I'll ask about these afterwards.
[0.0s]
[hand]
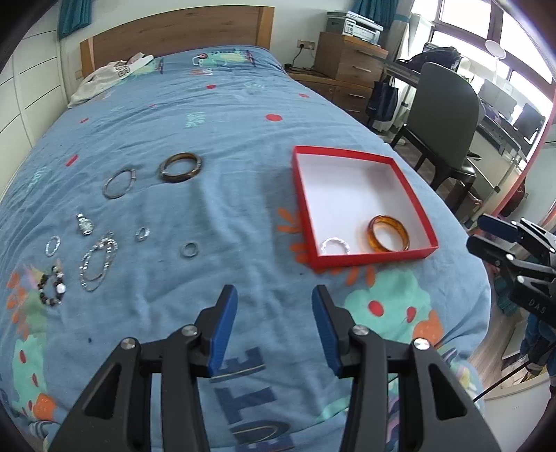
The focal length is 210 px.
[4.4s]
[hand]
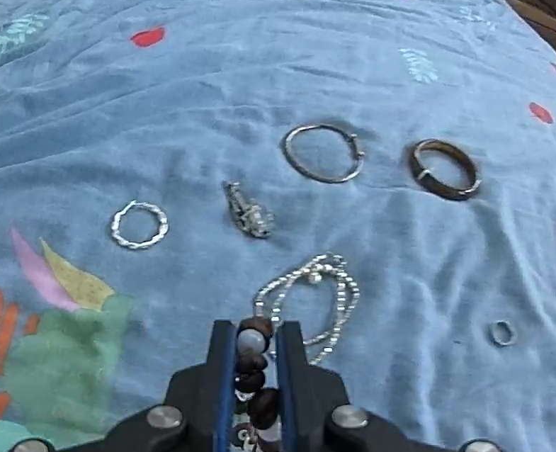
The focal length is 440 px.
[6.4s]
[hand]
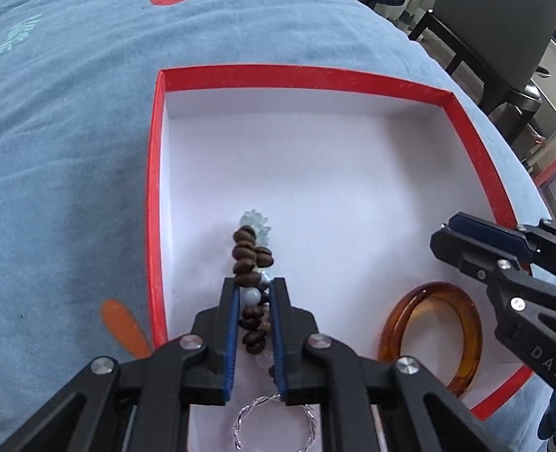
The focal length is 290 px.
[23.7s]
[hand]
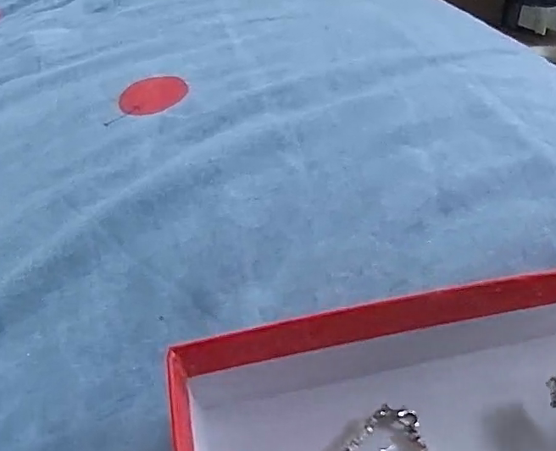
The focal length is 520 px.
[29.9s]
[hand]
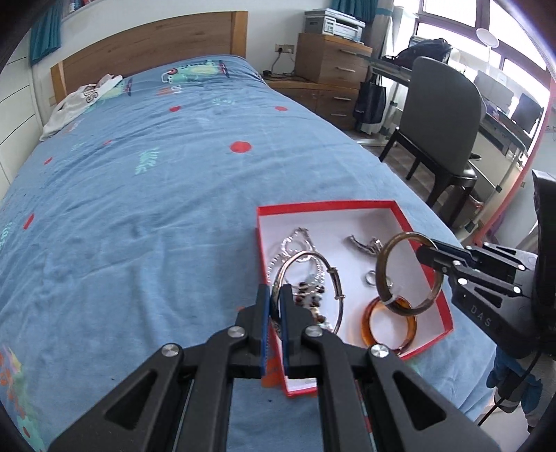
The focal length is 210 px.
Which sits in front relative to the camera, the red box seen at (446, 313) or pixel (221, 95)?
The red box seen at (446, 313)
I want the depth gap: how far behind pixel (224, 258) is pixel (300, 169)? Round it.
~5 inches
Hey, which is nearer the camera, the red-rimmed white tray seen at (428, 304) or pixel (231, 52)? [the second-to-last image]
The red-rimmed white tray seen at (428, 304)
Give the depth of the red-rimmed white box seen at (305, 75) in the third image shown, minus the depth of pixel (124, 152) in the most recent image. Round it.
-9 inches
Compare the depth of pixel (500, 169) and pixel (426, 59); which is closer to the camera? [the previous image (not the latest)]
Pixel (500, 169)
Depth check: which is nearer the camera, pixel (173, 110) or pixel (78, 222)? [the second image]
Pixel (78, 222)
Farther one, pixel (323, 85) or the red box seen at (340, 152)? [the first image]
Pixel (323, 85)
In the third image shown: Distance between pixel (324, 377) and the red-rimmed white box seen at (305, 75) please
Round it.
~6 inches
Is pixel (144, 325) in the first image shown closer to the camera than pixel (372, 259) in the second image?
Yes
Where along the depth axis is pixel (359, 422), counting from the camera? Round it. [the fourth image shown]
~6 inches
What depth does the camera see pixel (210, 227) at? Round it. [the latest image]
~11 inches
